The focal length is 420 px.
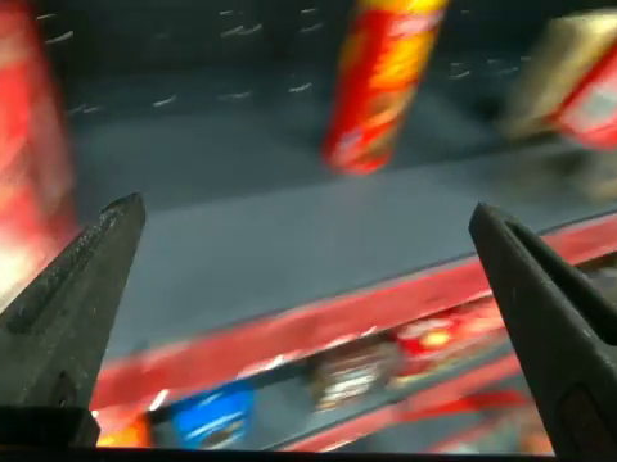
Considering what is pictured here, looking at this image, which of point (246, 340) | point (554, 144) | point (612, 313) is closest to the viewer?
point (612, 313)

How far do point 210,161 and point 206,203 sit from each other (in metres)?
0.06

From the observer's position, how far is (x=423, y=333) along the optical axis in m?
0.70

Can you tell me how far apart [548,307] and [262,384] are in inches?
25.51

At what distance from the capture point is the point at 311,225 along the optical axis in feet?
1.26

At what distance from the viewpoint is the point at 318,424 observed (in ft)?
2.20

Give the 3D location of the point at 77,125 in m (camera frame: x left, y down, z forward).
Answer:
(0.237, -0.109, 0.417)

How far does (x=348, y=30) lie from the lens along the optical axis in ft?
1.65

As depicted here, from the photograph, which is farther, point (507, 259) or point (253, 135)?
point (253, 135)

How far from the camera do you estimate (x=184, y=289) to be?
311 mm

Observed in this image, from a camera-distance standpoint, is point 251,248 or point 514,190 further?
point 514,190

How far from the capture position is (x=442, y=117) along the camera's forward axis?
568 millimetres

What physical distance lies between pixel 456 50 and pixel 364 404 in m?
0.57

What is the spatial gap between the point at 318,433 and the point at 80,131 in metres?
0.55

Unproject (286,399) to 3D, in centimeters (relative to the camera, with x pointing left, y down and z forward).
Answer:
(3.8, 27.3, 68.0)

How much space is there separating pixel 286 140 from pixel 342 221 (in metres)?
0.13

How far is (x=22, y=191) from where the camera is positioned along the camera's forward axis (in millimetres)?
195

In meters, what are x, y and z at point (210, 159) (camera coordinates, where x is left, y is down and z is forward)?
(0.100, -0.072, 0.422)

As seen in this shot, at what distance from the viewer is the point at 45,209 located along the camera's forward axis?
8.96 inches

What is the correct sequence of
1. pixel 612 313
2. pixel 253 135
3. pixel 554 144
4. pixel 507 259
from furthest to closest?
pixel 554 144 → pixel 253 135 → pixel 507 259 → pixel 612 313

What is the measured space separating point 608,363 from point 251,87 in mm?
482

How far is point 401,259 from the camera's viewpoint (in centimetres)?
37.8

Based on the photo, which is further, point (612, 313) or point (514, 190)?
point (514, 190)
